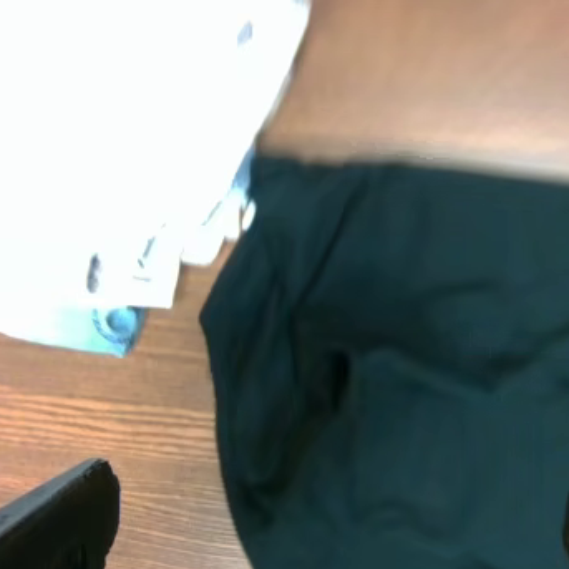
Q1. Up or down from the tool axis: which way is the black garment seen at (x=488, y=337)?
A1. down

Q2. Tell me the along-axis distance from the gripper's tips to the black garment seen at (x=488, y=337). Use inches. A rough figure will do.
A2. 11 inches

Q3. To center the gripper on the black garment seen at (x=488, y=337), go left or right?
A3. right

